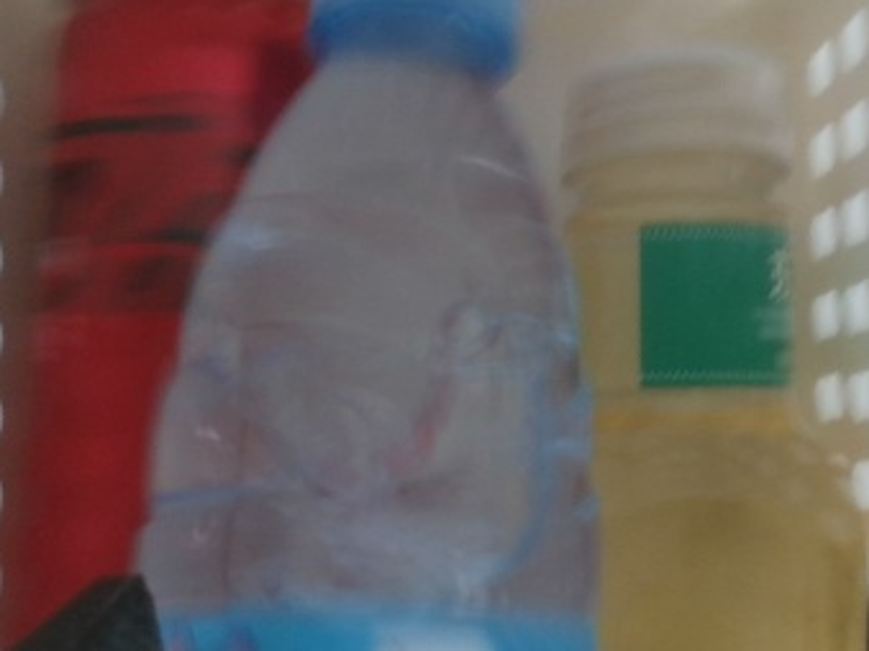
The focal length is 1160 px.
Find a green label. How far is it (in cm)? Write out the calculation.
Pixel: (719, 324)
Endpoints: (716, 224), (716, 385)
Size in pixels = 385 − 224 = 161 px
Actual size ≈ 2.8 cm
Distance from the camera = focal length × actual size ÷ size in pixels = 1160 × 2.8 ÷ 161 = 20.2 cm
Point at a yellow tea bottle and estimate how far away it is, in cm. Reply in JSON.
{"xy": [734, 557], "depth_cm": 18.5}
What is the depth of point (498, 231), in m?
0.169
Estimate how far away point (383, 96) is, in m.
0.177
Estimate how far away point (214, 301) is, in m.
0.163
